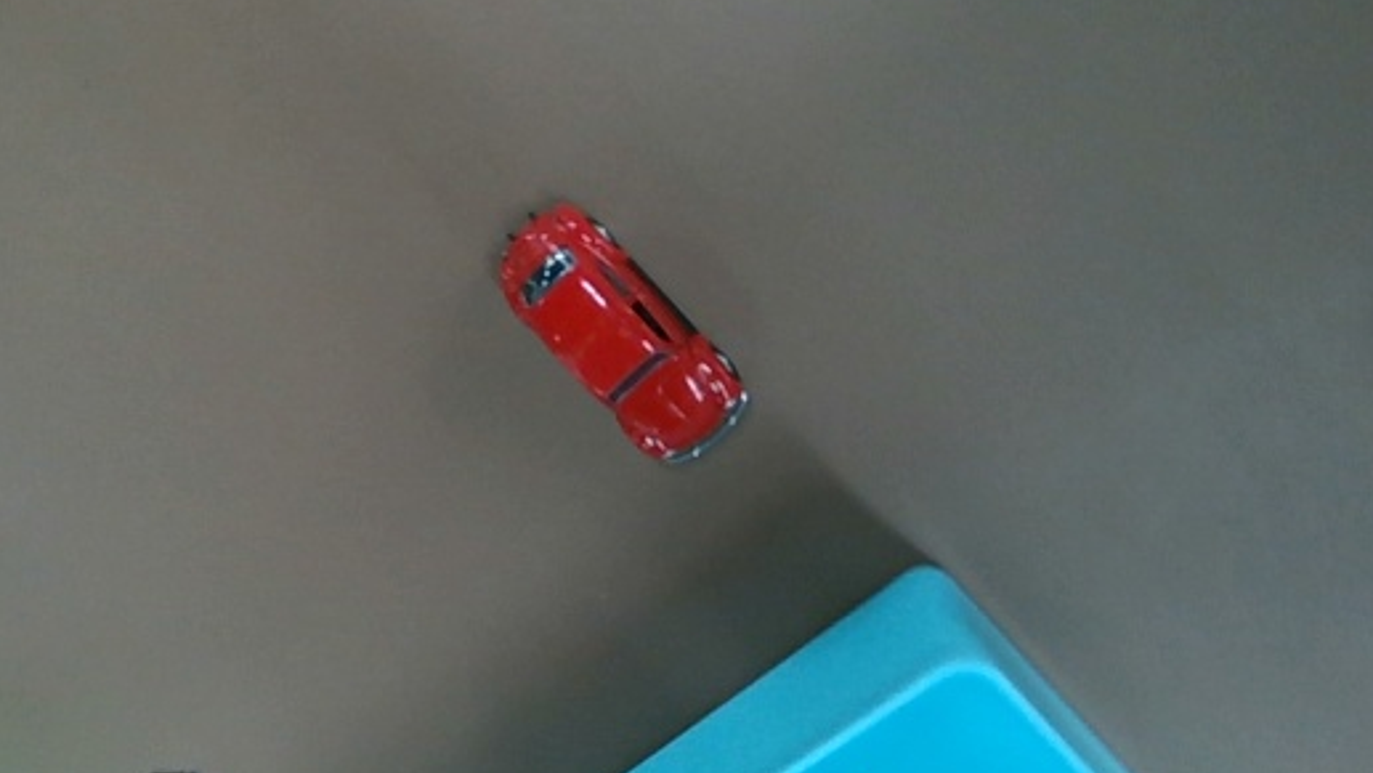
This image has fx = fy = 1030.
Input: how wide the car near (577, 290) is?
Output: 5 cm.
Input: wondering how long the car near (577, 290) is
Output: 11 cm.
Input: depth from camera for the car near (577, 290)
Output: 38 cm.
